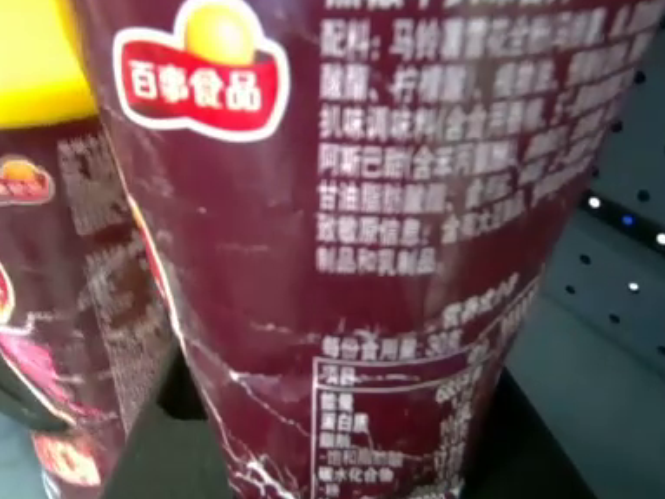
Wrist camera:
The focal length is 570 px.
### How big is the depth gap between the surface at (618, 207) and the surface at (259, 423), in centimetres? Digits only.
23.5

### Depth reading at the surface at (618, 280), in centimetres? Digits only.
29.4

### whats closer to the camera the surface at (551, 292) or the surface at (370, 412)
surface at (370, 412)

